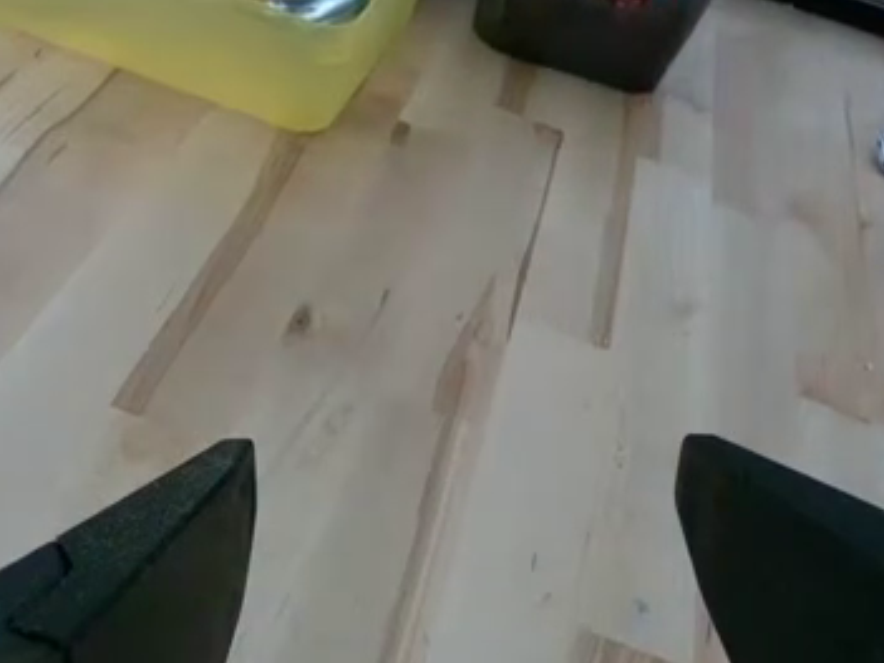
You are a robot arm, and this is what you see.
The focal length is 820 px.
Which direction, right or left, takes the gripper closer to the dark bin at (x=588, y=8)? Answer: right
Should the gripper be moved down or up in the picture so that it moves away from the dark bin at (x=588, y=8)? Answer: down
